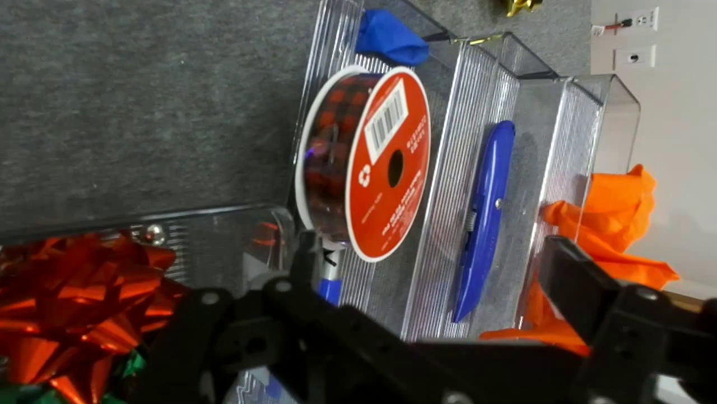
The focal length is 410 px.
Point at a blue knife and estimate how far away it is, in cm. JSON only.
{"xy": [491, 180], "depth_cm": 32.0}
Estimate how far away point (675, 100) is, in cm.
176.9
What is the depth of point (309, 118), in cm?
22.7
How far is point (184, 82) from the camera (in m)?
0.18
